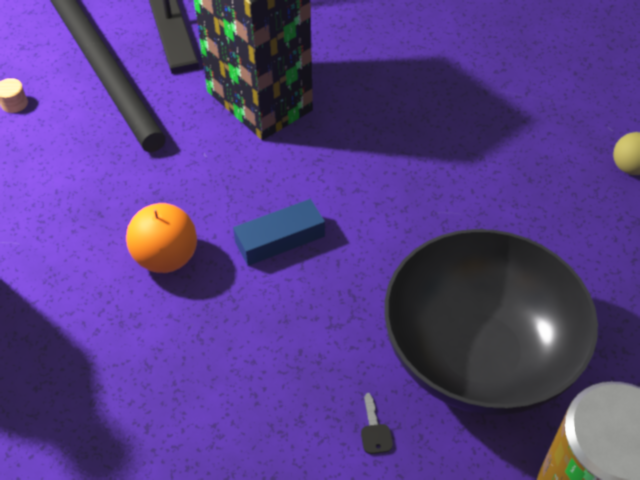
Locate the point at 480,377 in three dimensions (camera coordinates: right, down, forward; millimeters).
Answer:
(128, 109, 708)

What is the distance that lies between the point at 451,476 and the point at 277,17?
0.410 meters

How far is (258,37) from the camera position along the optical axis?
776mm

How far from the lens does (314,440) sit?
26.82 inches

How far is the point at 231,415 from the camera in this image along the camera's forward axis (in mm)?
695

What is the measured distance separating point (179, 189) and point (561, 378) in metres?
0.385

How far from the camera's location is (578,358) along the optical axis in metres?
0.681

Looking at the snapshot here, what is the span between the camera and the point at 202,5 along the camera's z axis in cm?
81.7

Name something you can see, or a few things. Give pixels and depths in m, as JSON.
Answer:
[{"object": "key", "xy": [375, 431], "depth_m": 0.682}, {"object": "block", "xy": [279, 232], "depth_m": 0.777}]

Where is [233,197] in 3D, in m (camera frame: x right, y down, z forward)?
(-0.081, -0.040, 0.830)

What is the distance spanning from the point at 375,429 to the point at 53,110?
472 millimetres

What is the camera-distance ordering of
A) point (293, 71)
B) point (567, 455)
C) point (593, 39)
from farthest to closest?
1. point (593, 39)
2. point (293, 71)
3. point (567, 455)

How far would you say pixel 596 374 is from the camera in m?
0.714

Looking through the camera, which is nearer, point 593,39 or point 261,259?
point 261,259

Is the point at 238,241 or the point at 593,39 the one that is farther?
the point at 593,39

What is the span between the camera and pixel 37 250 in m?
0.795

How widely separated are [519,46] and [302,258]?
363 millimetres

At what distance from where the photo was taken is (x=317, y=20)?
0.986 meters
